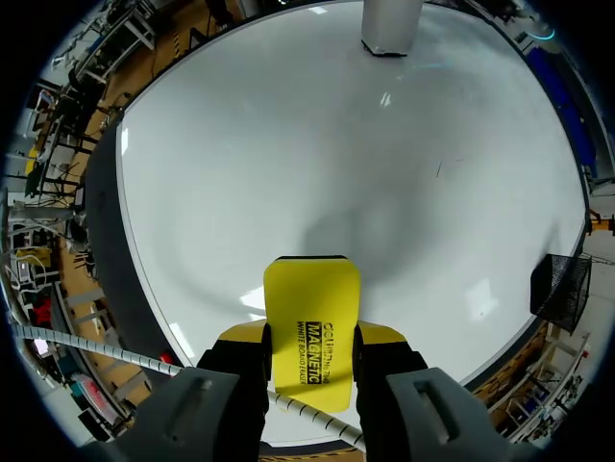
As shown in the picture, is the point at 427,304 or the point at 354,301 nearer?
the point at 354,301

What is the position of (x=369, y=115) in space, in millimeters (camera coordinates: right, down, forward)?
(52, -109, 157)

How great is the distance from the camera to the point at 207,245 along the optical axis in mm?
169

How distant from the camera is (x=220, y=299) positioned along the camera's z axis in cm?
17.0

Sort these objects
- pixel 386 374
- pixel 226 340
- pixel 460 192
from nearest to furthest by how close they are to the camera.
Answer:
pixel 386 374, pixel 226 340, pixel 460 192

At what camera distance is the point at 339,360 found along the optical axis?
0.091 metres

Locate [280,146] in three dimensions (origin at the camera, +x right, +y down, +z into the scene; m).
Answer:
(-0.028, -0.077, 0.163)

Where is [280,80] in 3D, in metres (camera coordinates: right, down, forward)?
(-0.033, -0.159, 0.161)

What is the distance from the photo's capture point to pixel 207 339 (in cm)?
17.3

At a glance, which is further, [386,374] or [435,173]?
[435,173]

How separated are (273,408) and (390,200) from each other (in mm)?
256

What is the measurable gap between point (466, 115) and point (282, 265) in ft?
0.802

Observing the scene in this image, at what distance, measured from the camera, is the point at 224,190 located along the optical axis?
0.548 feet

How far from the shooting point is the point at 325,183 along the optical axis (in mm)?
161

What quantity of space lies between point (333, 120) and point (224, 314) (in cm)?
20.5

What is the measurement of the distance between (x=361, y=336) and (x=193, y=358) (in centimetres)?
21.2

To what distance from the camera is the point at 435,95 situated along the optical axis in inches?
5.90

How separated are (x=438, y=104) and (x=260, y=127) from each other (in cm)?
18.6

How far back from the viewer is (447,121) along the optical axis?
15.0 centimetres

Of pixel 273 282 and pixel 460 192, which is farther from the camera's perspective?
pixel 460 192

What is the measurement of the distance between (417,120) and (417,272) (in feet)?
0.470

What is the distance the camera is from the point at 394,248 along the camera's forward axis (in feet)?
0.520

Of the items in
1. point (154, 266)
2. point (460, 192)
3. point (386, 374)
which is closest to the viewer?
point (386, 374)
